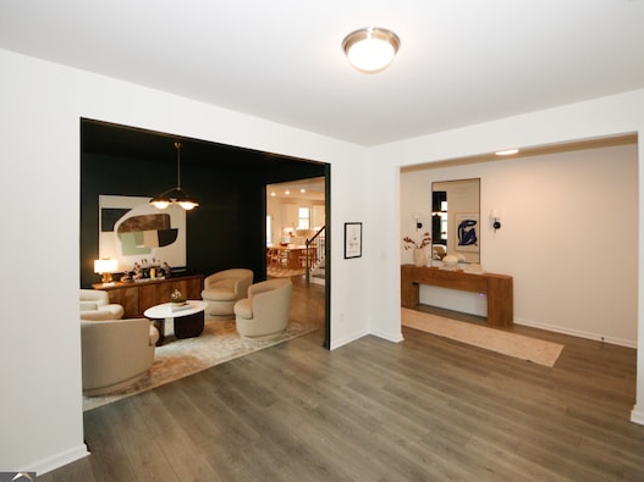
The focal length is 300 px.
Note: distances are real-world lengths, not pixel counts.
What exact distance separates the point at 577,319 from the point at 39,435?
19.8 feet

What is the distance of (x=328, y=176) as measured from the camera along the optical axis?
4084 mm

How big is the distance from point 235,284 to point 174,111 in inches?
140

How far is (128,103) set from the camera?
2.53 meters

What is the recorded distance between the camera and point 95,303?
182 inches

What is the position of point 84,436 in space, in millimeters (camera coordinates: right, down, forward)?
(-1849, 1543, 2598)

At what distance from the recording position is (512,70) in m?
2.01

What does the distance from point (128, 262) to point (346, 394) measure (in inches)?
188

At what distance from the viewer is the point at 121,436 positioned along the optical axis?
2574mm

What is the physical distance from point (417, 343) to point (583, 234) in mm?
2932

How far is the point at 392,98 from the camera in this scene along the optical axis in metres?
2.57

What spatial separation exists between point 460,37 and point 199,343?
4.53 m

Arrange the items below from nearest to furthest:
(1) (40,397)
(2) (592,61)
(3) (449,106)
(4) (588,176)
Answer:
(2) (592,61) → (1) (40,397) → (3) (449,106) → (4) (588,176)

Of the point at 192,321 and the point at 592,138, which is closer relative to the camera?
the point at 592,138

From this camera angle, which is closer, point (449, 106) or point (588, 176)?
point (449, 106)

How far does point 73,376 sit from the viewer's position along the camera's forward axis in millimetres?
2366

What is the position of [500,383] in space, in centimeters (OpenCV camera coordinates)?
(189, 150, 302)

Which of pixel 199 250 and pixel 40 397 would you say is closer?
pixel 40 397

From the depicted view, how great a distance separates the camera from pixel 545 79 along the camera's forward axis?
7.01 feet

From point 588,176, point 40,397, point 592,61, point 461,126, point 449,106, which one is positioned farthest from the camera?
point 588,176

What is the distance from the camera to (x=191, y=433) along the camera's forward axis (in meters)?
2.56

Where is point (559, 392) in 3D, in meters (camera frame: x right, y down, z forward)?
(2.37, 1.51, 2.80)

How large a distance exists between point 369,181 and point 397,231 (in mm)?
905
